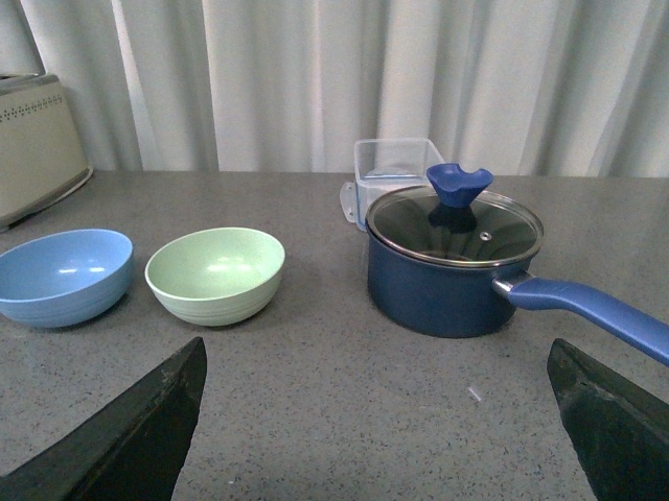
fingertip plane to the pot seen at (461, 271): 21.7 centimeters
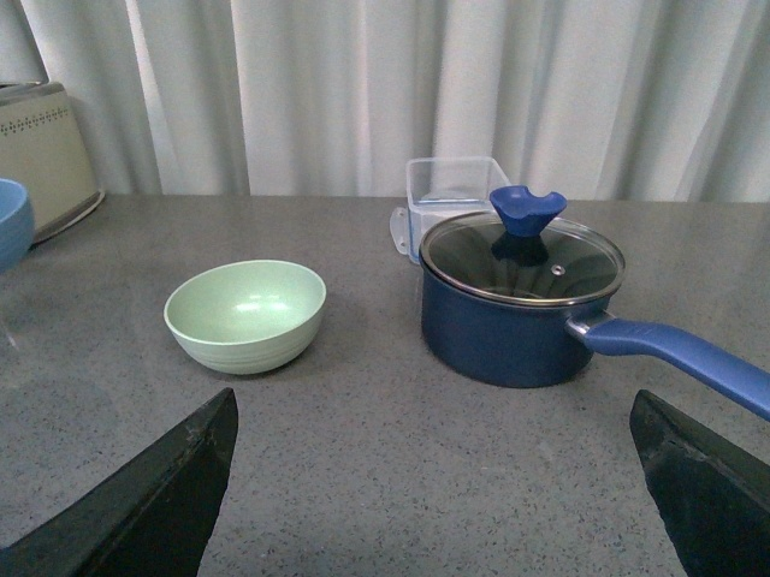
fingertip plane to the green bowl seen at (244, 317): 31.2 centimeters
